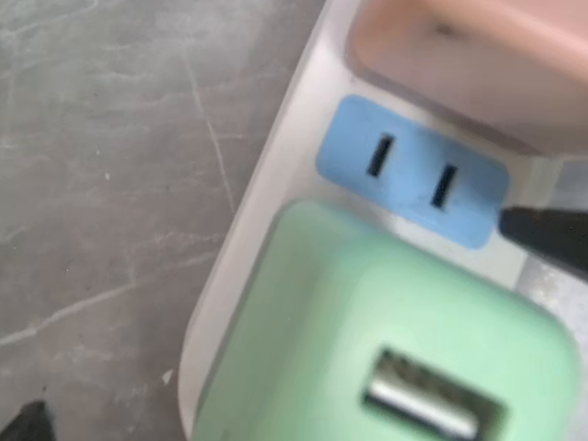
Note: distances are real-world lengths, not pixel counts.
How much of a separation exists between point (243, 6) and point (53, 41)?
0.157ft

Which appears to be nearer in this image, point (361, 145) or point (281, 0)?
point (361, 145)

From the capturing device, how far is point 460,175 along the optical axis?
0.093 meters

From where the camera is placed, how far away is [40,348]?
0.118m

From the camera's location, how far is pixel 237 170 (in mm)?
118

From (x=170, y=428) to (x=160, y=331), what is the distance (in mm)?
21

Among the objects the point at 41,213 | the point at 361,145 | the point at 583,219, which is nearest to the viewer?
the point at 583,219

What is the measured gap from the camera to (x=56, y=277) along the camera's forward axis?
0.384ft

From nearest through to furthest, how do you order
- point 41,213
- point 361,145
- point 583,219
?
point 583,219, point 361,145, point 41,213

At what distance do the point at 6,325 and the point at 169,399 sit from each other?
42mm

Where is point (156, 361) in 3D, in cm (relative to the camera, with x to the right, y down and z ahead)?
(-3.3, 3.1, 12.0)

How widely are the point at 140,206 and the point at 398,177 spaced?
62 millimetres

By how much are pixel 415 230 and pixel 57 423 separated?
0.093 meters

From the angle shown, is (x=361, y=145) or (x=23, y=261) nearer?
(x=361, y=145)

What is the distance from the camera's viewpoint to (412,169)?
93 millimetres

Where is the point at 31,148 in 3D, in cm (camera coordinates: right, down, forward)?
(-6.5, -1.7, 11.4)

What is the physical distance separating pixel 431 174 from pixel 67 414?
0.097 m

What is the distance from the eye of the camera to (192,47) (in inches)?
4.55

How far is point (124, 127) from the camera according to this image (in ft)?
0.380

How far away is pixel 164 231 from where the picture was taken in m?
0.118

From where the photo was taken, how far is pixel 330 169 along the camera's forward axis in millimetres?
92

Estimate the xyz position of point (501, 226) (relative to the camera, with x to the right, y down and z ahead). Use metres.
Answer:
(0.030, 0.000, 0.076)
